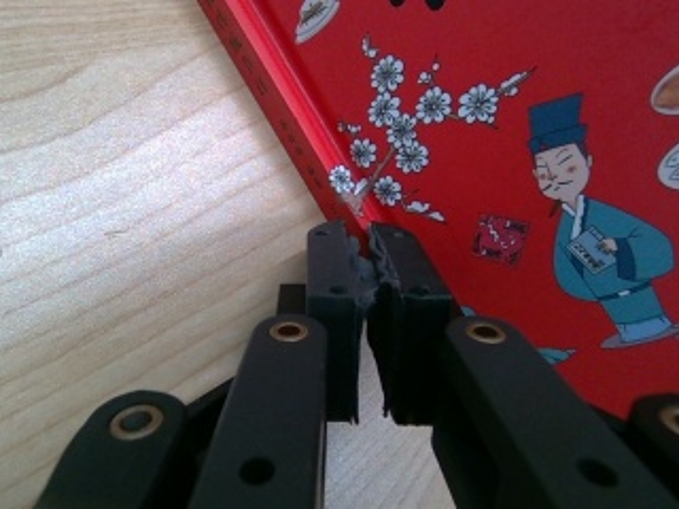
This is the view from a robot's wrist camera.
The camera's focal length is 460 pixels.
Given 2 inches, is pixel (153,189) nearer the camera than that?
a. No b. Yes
a.
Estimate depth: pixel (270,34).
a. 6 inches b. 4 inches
b.
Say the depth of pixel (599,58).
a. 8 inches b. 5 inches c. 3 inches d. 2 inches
c.
